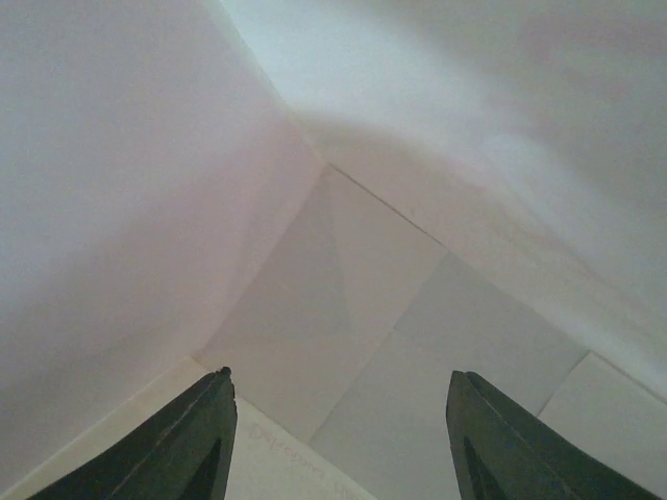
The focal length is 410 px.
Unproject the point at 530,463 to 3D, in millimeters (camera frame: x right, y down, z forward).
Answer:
(31, 32, 61)

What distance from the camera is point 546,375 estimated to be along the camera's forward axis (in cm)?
17.9

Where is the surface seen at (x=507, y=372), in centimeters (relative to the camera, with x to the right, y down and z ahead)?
(7.9, 5.4, 18.0)

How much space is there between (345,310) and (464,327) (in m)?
0.053

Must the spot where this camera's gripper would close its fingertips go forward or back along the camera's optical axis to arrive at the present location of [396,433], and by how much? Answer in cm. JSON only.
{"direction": "forward", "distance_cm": 8.8}

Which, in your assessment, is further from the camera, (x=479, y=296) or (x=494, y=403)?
(x=479, y=296)

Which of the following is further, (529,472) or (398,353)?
(398,353)

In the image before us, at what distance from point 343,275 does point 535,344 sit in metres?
0.090

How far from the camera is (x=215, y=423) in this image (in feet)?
0.290

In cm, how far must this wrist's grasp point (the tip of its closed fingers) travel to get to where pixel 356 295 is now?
8.4

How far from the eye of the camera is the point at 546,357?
0.178 m

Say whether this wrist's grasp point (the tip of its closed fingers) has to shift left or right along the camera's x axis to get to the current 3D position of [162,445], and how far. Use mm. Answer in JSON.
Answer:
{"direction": "left", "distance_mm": 30}

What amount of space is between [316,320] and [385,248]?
0.043m

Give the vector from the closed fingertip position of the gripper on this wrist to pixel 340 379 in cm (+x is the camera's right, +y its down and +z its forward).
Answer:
(0.2, 2.3, 8.4)

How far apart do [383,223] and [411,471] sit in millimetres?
113

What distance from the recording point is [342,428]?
18.3cm

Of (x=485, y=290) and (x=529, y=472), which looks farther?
(x=485, y=290)

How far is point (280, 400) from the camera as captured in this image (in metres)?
0.183

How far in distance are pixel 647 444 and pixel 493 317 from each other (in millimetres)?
86

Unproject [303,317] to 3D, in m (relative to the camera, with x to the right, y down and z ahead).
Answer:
(-0.011, 0.029, 0.178)

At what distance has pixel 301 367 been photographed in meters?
0.180

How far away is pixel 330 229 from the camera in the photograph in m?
0.177

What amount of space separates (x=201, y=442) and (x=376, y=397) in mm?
114

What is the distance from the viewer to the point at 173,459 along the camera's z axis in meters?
0.069

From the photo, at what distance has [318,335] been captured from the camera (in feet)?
0.586
